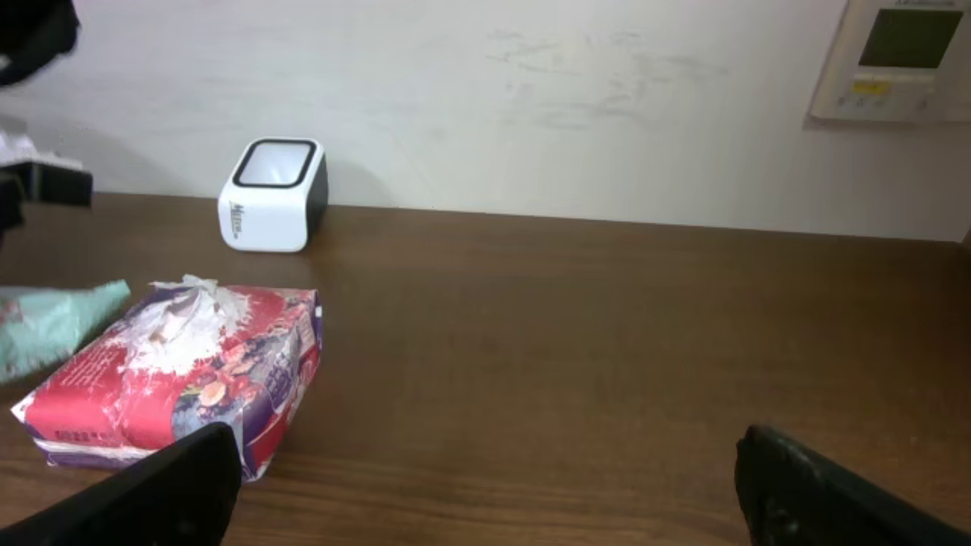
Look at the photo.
How far forward of the tool tip is the pale green toilet tissue pack at [52, 319], along the tool axis, in centimeters?
=> ~20.8 cm
The pale green toilet tissue pack at [52, 319] sideways from the fingers: how far, in centimeters?
=> 28.7 cm left
